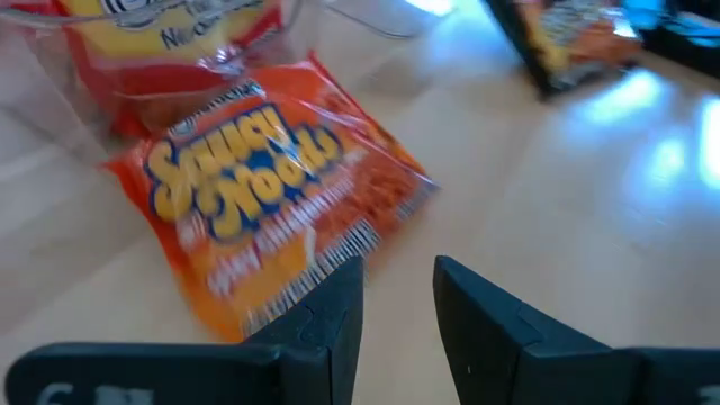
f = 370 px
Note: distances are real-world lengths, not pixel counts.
- I'm wondering how far pixel (367, 214) is from pixel (105, 228).
- About 0.140 m.
- Determine whether pixel (350, 208) is located at a distance greater than 0.1 m from the camera. Answer yes or no.
- Yes.
- More than 0.12 m between the camera and pixel (367, 214)? Answer yes or no.
- Yes.
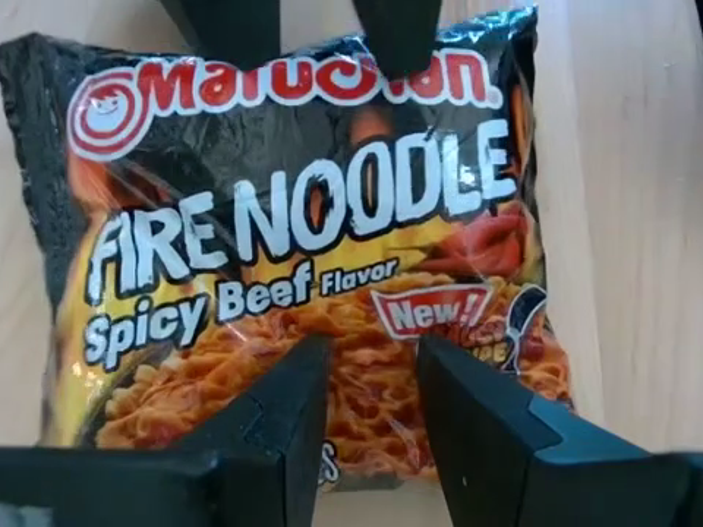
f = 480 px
- I'm wondering how far pixel (520, 504) is from pixel (24, 242).
- About 0.155 m.
- Determine whether pixel (520, 504) is located at a distance greater than 0.03 m from the camera. Answer yes or no.
- Yes.
- More than 0.3 m between the camera and pixel (24, 242)? Answer yes or no.
- No.
